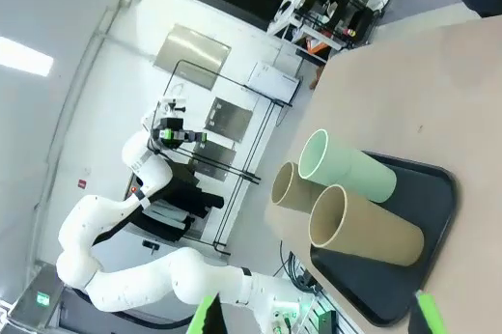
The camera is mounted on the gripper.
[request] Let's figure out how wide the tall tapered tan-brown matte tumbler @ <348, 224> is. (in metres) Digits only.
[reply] 0.073
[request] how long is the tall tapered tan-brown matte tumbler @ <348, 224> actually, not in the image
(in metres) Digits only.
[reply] 0.171
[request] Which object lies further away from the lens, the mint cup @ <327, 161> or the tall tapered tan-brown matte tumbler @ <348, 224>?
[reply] mint cup
